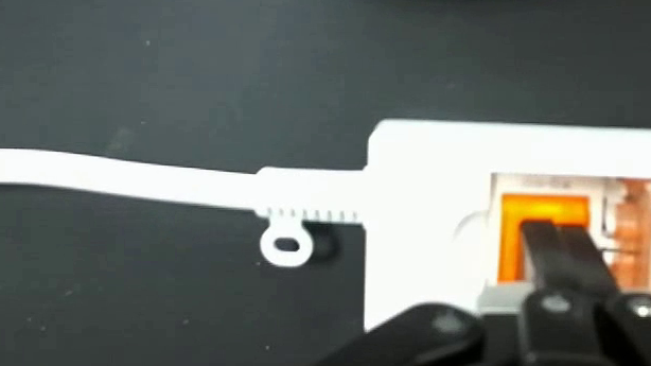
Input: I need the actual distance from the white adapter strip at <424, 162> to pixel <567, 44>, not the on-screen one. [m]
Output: approximately 0.055 m
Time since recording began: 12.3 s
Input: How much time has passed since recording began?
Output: 12.3 s
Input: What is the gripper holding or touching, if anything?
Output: The gripper's tips appear to be at the orange part set into the white casing.
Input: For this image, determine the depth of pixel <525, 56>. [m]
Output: approximately 0.197 m
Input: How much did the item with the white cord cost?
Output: The photo can't tell me what it cost.
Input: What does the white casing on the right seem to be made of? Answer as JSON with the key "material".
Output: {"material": "plastic"}
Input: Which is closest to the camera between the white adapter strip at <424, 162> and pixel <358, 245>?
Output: the white adapter strip at <424, 162>
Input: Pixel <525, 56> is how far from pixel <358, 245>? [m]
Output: approximately 0.067 m
